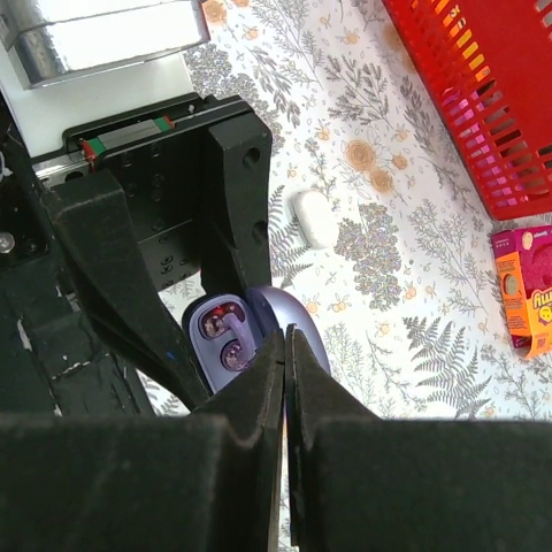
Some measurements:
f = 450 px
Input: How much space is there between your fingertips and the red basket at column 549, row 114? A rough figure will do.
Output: Estimated at 44 centimeters.
